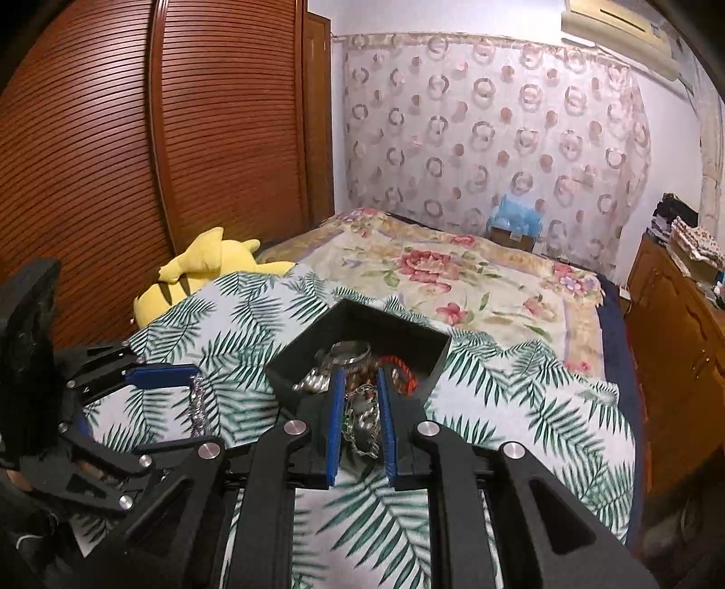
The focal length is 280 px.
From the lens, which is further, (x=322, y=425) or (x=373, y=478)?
(x=373, y=478)

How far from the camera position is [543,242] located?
162.8 centimetres

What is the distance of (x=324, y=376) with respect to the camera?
0.268 meters

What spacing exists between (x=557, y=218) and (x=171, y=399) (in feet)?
6.928

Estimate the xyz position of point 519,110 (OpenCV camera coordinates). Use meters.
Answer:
(1.030, -1.276, 1.264)

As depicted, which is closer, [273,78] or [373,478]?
[373,478]

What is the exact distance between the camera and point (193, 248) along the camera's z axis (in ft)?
2.134

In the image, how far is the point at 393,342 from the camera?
29.9cm

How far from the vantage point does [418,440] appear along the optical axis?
7.5 centimetres

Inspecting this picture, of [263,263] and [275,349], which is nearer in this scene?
[275,349]

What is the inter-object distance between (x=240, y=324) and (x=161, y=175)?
0.739m

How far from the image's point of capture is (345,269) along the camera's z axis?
3.481 feet

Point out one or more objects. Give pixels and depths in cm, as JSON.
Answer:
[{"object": "slatted wooden wardrobe", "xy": [158, 136], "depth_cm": 60.0}, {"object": "box", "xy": [312, 345], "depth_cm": 28.8}]

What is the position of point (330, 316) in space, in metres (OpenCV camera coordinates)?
(-0.033, 0.011, 0.301)

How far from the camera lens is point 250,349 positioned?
33.1 cm

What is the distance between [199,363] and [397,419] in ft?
1.036

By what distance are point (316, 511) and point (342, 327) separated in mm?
203

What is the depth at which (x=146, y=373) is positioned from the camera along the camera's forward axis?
15.1 cm
